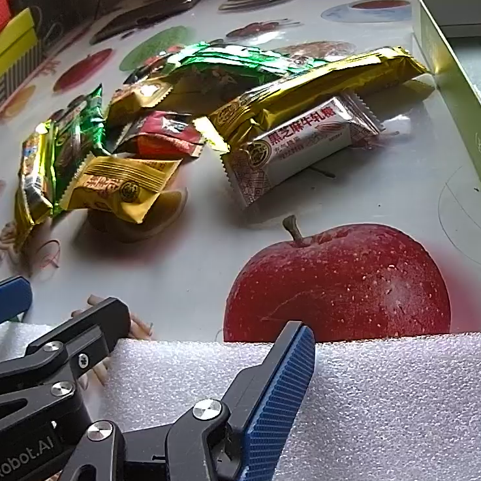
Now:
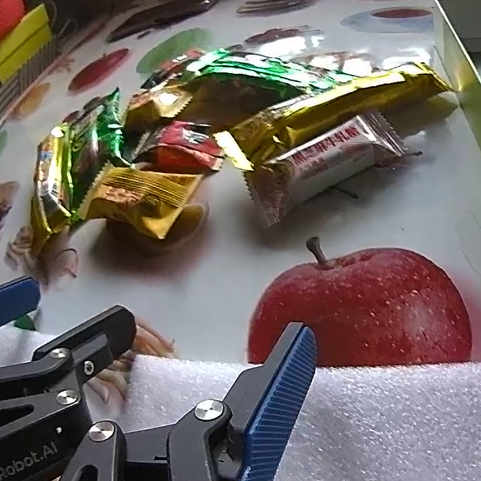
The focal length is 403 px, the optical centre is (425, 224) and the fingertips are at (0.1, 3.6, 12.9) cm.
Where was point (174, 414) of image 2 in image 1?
[152, 398]
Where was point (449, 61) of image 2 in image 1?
[427, 45]
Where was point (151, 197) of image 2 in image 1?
[131, 183]
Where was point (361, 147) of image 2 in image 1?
[336, 126]
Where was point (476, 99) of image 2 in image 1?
[454, 81]
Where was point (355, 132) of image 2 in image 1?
[331, 112]
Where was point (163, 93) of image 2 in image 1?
[144, 85]
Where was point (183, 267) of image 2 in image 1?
[162, 251]
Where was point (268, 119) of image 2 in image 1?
[245, 102]
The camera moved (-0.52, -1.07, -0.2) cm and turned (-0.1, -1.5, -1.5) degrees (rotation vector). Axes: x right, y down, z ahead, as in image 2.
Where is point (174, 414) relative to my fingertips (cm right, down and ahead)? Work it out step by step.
In image 1: (152, 398)
Lens distortion: too large to triangulate
Depth by eye ~ 11.2 cm
Right of the camera ~ -9.0 cm
Down from the camera ~ 6.8 cm
Offset = (right, down, depth) - fingertips = (-9.0, 6.8, 11.2) - (0.1, 3.6, 12.9) = (-9.1, 3.2, -1.7) cm
Is that point where the fingertips would close? no
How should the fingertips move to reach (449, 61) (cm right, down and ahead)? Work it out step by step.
In image 1: (427, 45)
Lens distortion: too large to triangulate
Depth by eye ~ 23.4 cm
Right of the camera ~ 1.5 cm
Down from the camera ~ -10.1 cm
Offset = (right, down, depth) - fingertips = (1.5, -10.1, 23.4) - (0.1, 3.6, 12.9) = (1.4, -13.7, 10.5) cm
Is that point where the fingertips would close? no
